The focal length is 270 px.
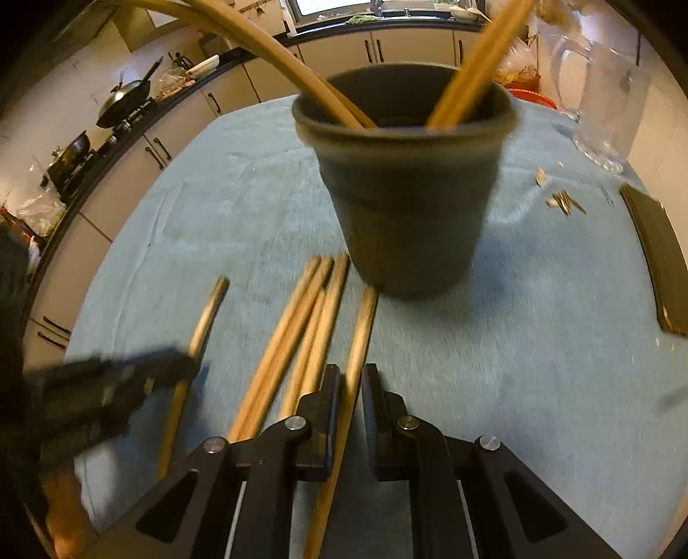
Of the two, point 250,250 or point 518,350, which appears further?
point 250,250

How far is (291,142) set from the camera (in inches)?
9.58

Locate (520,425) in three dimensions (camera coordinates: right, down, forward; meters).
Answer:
(0.084, 0.059, 0.099)

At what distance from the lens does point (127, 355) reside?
16.5cm

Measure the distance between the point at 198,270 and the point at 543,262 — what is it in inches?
9.73

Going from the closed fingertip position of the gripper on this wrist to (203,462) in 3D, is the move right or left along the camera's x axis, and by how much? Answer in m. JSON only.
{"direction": "left", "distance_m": 0.043}

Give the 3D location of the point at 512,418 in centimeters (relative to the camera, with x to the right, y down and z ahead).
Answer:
(7.9, 5.6, 10.2)

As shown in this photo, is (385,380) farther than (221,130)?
No

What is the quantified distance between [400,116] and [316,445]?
137 mm

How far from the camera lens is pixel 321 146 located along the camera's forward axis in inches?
2.67

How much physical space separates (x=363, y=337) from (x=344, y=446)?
0.179 ft

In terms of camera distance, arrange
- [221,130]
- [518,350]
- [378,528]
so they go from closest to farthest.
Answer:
[378,528] → [518,350] → [221,130]

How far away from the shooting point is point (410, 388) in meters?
0.120

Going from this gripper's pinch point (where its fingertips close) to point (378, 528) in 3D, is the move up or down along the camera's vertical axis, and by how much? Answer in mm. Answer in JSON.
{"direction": "down", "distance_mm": 71}

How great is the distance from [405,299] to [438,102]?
0.342ft

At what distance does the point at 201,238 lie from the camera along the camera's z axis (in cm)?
20.1

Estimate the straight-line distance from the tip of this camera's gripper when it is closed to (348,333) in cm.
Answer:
2.3

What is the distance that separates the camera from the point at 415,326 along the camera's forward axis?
5.25 inches

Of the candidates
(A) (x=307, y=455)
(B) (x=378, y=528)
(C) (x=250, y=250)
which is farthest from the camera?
(C) (x=250, y=250)

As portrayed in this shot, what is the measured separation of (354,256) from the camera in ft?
0.434

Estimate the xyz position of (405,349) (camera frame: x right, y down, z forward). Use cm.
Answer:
(2.8, 2.3, 12.9)

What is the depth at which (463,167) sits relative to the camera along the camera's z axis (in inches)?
2.38

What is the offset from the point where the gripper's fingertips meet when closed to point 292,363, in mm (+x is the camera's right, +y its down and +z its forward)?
(-31, -5, 6)

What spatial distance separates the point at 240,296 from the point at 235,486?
125 mm

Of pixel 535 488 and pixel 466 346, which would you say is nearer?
pixel 535 488

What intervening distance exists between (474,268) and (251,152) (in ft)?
0.871

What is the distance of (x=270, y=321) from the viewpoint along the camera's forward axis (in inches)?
5.94
